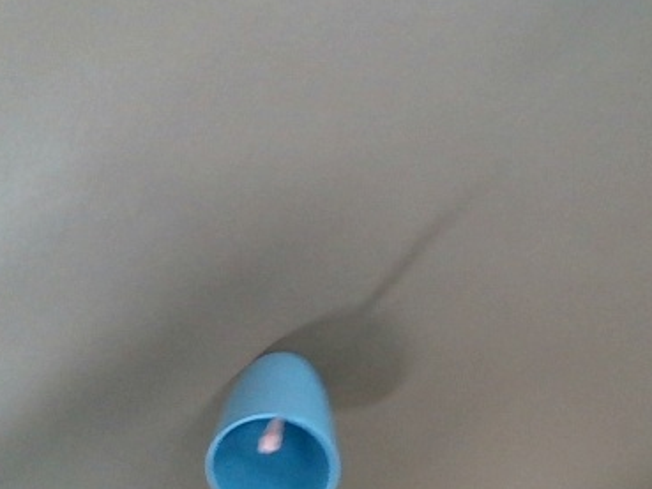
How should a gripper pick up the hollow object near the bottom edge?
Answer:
Gently, by its outer sides.
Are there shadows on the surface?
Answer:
Yes, there are.
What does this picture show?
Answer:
A blue cup-shaped object with a thin, pale pink tip visible in its opening, against a plain greyish surface with soft shadows.
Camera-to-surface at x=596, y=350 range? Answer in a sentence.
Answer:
The surface at x=596, y=350 appears at a camera distance of 496 mm.
